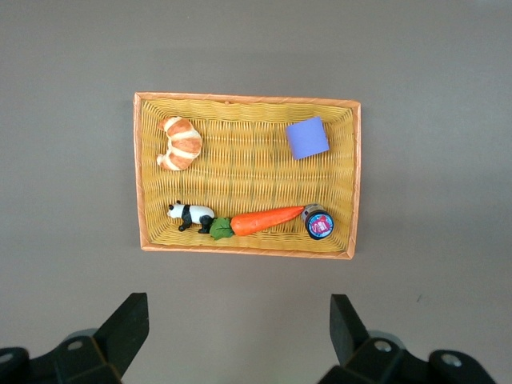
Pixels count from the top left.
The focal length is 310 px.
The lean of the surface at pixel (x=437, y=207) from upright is 90 deg.
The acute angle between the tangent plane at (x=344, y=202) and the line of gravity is 24 deg.
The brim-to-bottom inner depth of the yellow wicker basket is 7 centimeters.
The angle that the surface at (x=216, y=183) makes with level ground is 1 deg.
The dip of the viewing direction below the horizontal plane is 83 deg.
